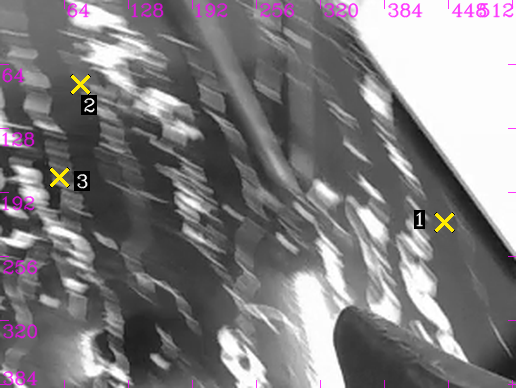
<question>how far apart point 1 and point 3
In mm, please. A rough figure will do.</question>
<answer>327</answer>
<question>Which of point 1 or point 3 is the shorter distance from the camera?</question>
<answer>point 3</answer>
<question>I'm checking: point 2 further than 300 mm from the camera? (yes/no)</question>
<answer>Yes</answer>
